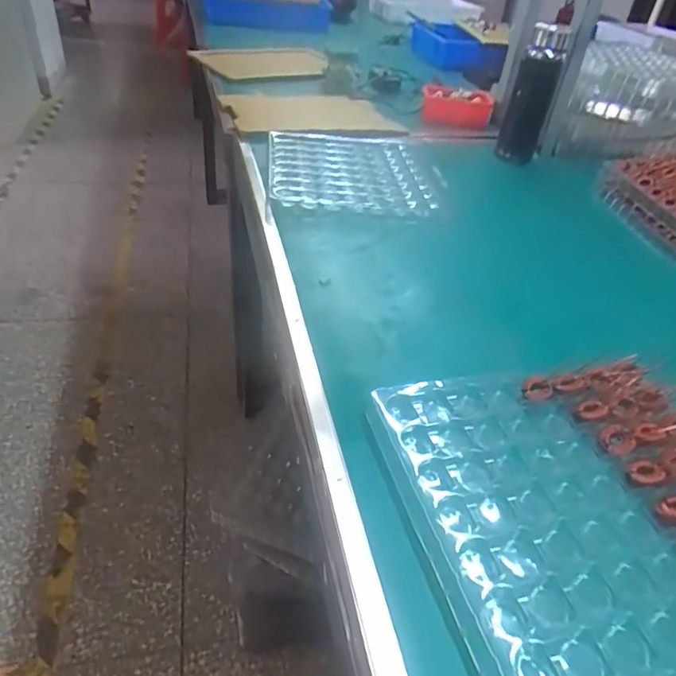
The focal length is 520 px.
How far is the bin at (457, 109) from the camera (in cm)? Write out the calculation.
Edge pixels: (421, 102), (492, 113)
Actual size ≈ 17.1 cm
Size in pixels = √((492 - 421)² + (113 - 102)²) = 72 px
Depth = focal length × actual size / size in pixels = 520 × 17.1 / 72 = 123.5 cm
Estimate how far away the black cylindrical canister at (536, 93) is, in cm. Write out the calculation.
Edge pixels: (555, 24), (510, 161)
Actual size ≈ 28.6 cm
Size in pixels = √((555 - 510)² + (161 - 24)²) = 144 px
Depth = focal length × actual size / size in pixels = 520 × 28.6 / 144 = 103.3 cm
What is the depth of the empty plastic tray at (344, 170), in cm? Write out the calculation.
Edge pixels: (268, 169), (442, 182)
Actual size ≈ 30.2 cm
Size in pixels = √((442 - 268)² + (182 - 169)²) = 174 px
Depth = focal length × actual size / size in pixels = 520 × 30.2 / 174 = 90.3 cm
